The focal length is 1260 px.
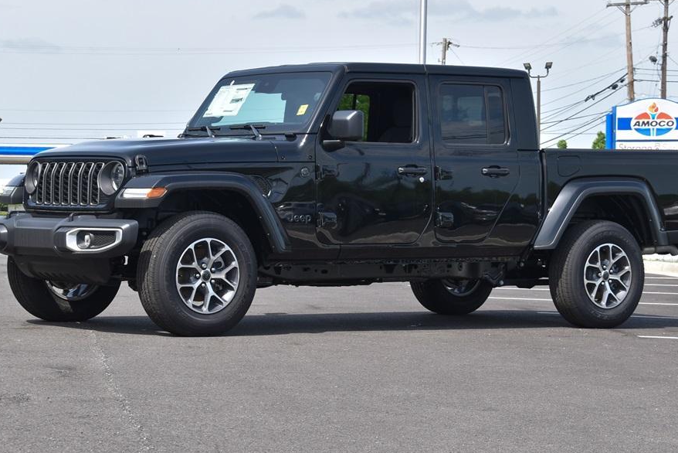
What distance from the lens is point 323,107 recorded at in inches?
380

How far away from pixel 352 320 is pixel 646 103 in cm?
3258

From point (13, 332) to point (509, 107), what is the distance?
4.39 metres

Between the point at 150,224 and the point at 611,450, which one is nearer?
the point at 611,450

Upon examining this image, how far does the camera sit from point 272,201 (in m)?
9.28

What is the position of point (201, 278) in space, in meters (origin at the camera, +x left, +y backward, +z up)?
(0.98, -8.96, -0.37)

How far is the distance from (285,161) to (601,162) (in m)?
2.92

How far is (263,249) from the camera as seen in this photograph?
9545 mm

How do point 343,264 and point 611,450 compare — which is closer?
point 611,450

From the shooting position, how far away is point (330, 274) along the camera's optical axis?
9753 mm

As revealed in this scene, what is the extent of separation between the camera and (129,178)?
346 inches

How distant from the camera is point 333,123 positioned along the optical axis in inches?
365

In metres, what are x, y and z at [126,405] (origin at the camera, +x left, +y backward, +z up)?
(1.05, -6.24, -0.89)

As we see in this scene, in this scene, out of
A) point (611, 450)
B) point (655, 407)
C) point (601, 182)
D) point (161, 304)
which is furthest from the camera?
point (601, 182)

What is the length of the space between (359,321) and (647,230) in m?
2.67

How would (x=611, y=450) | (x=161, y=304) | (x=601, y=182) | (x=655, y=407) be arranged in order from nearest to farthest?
(x=611, y=450)
(x=655, y=407)
(x=161, y=304)
(x=601, y=182)

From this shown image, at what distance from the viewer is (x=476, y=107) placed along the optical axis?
10384mm

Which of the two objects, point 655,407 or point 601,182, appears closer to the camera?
point 655,407

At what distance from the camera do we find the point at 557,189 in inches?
412

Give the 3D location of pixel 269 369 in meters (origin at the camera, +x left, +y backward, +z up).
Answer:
(0.42, -7.56, -0.86)

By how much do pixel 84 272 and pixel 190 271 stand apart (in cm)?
76

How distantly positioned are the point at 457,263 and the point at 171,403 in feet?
14.4

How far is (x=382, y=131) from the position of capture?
10.3 m
